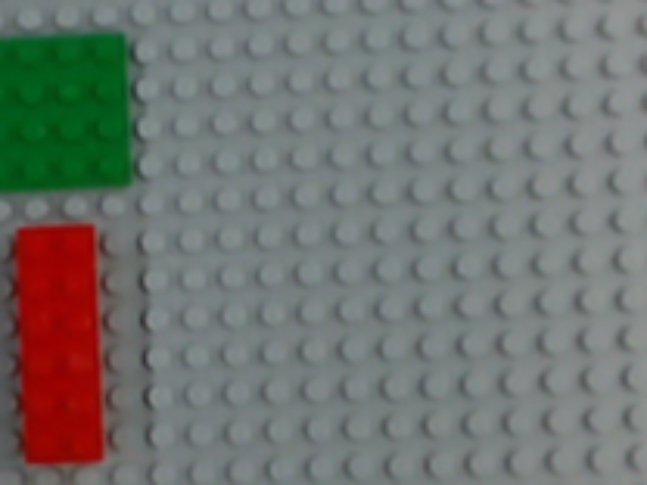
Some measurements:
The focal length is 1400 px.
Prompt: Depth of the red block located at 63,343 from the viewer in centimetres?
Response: about 27.4 cm

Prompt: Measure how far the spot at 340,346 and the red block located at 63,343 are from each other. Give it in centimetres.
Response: about 5.6 cm

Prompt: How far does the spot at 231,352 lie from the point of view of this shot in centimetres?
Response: about 28.6 cm

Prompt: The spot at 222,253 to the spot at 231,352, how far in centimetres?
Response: about 2.0 cm

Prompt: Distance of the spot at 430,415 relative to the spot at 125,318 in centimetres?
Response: about 6.4 cm

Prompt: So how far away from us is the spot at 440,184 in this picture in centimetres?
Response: about 29.6 cm

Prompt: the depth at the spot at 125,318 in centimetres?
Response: about 28.4 cm

